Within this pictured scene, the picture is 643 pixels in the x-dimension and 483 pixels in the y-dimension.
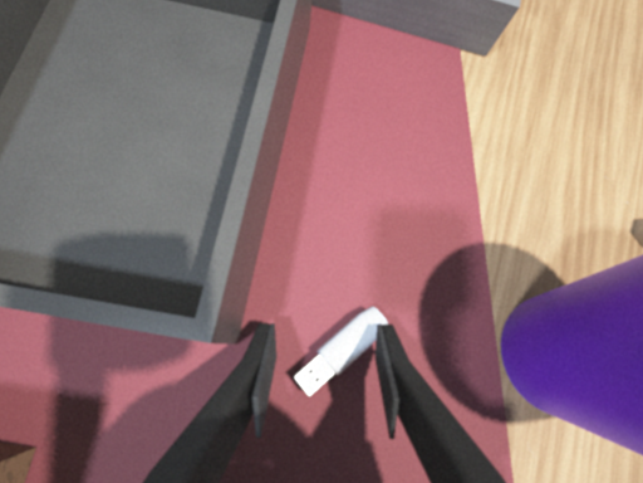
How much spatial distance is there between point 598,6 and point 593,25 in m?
0.016

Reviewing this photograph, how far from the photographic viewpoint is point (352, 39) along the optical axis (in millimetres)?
181

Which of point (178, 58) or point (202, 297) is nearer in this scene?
point (202, 297)

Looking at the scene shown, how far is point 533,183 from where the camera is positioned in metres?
0.168

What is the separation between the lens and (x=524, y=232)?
0.161 metres

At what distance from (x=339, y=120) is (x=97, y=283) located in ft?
0.399

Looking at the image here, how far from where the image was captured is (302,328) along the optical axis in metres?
0.140

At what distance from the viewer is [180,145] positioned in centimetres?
15.3

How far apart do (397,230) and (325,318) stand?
0.160 feet

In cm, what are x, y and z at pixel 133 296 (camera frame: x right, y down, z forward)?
(-7.0, 2.0, 13.4)

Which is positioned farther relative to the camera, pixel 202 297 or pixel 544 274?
pixel 544 274

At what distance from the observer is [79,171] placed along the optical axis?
146mm

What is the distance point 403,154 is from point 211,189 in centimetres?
8.7

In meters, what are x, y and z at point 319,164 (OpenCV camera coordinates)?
(-0.001, -0.034, 0.160)

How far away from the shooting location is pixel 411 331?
5.64 inches

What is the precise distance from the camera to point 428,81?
0.585 feet
